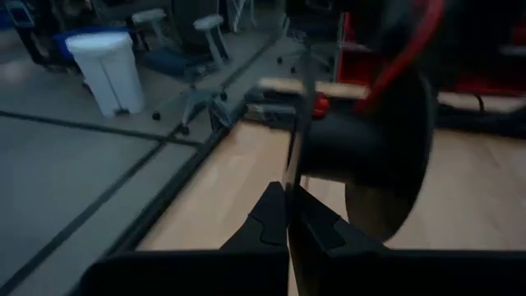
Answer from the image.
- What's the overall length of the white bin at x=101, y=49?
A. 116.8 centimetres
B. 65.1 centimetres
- B
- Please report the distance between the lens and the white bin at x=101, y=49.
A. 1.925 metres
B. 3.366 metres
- A
